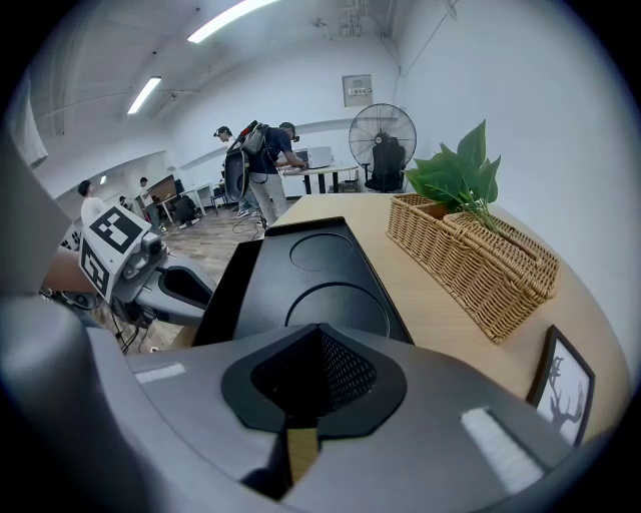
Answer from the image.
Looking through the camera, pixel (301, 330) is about 9.5 cm away.
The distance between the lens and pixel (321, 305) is 13.0 cm.
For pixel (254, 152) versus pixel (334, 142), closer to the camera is pixel (254, 152).
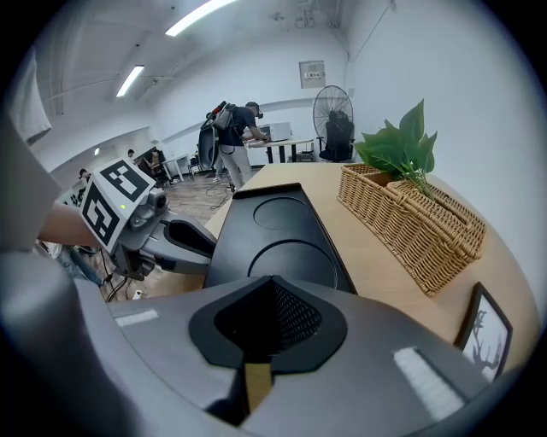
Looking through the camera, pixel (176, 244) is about 13.6 cm away.
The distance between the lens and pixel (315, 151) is 242.8 cm.
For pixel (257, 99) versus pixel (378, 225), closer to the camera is pixel (378, 225).
